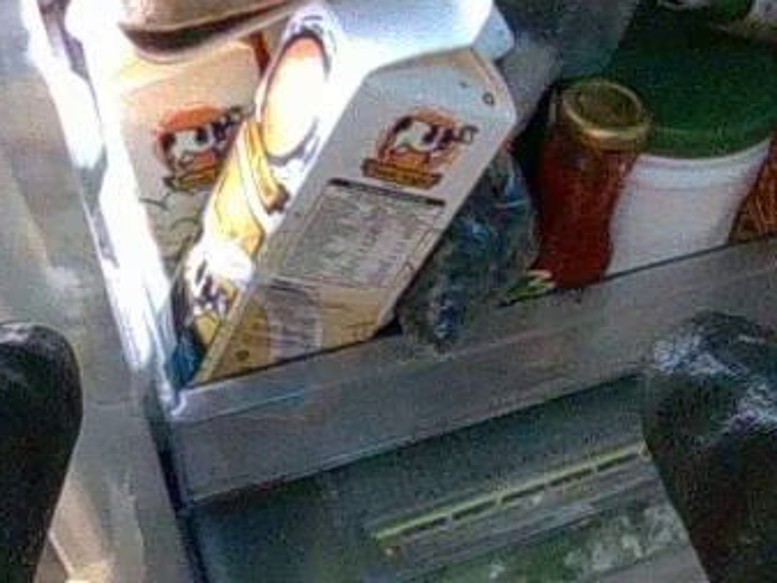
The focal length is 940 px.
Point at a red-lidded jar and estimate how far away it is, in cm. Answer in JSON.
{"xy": [582, 176], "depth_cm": 39.6}
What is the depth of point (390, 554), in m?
0.478
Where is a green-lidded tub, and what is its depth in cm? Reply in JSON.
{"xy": [708, 118], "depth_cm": 40.7}
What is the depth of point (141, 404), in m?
0.386
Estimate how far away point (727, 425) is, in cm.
8.4
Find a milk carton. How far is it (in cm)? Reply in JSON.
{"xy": [340, 187], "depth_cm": 34.0}
